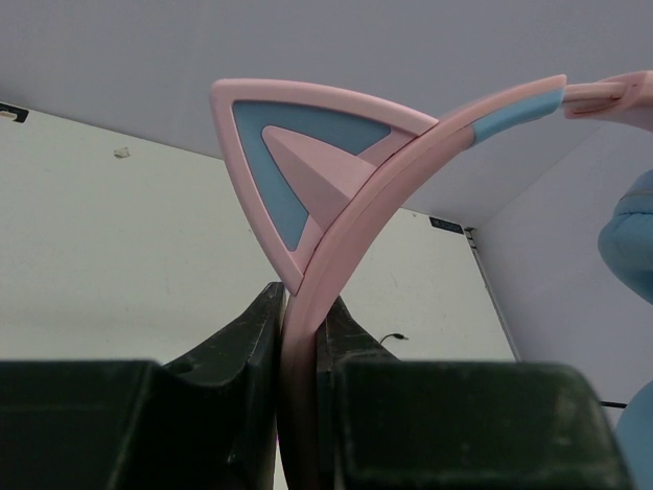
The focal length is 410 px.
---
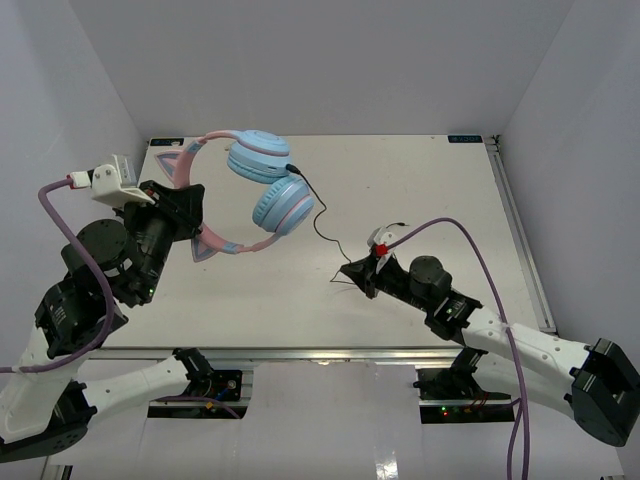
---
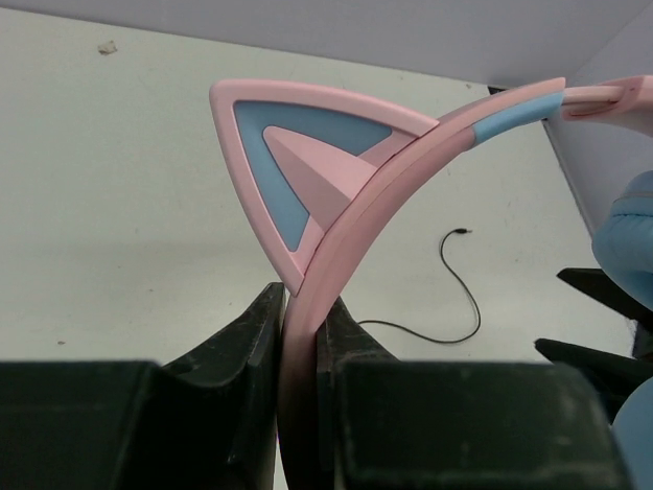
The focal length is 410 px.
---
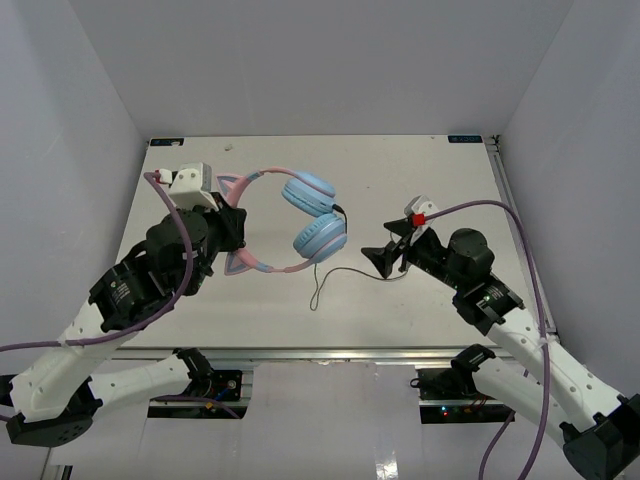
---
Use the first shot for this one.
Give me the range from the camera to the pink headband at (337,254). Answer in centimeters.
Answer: 10.0
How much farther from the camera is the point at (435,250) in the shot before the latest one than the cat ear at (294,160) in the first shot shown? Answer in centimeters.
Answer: 54.5
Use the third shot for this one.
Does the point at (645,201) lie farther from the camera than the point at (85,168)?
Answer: No.
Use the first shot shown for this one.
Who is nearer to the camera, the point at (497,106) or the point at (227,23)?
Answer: point at (497,106)
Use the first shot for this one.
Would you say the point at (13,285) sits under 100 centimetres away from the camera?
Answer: Yes.
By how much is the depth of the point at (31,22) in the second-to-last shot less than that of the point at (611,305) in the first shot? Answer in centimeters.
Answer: 22.2
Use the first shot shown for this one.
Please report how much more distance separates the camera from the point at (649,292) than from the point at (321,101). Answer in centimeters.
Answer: 3.5
